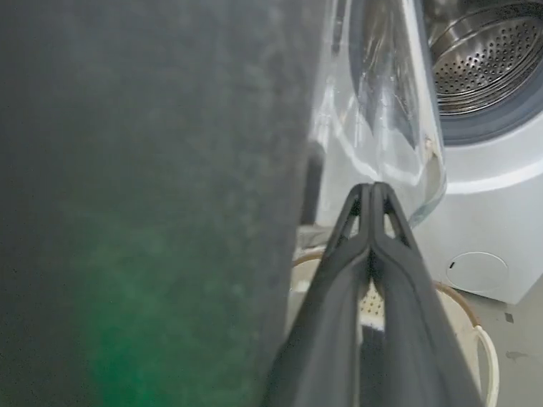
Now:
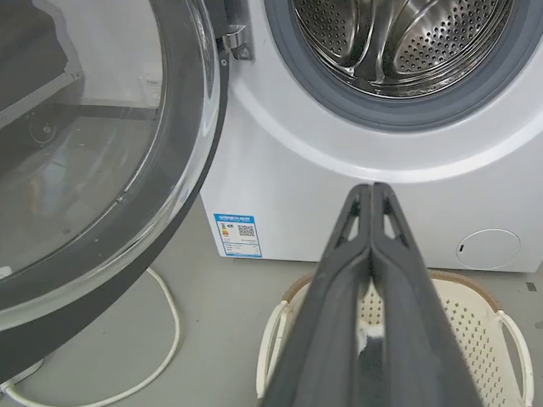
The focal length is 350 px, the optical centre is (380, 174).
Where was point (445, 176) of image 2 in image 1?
[452, 192]
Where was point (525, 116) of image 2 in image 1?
[538, 152]
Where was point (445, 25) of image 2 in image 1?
[479, 57]
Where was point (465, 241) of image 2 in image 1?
[457, 259]
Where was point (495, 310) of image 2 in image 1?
[474, 324]
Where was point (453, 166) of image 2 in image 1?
[461, 184]
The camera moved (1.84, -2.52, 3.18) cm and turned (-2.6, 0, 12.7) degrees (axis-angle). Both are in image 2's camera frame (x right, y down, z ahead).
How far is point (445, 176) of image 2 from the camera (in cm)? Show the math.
In image 1: (452, 192)
Lens distortion: small
Corrected for the turn = (452, 192) rotated by (2.6, 0, -12.7) degrees = (452, 160)
Shift in y = 160 − 176 = -16 px
Pixels from centre = 160 − 174 = -14 px
Depth = (focal length × move down − pixels from centre × move ahead) / shift = (350 × (-2.52) − (-14) × 3.18) / (-16) = (-882 − (-44.52)) / (-16) = -837.48 / (-16) = 52.3 cm
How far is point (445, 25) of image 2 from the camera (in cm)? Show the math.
In image 1: (479, 57)
Lens distortion: small
Corrected for the turn = (479, 57) rotated by (2.6, 0, -12.7) degrees = (450, 20)
Shift in x = 450 − 445 = 5 px, too small to triangulate
Depth by eye ≈ 76.4 cm
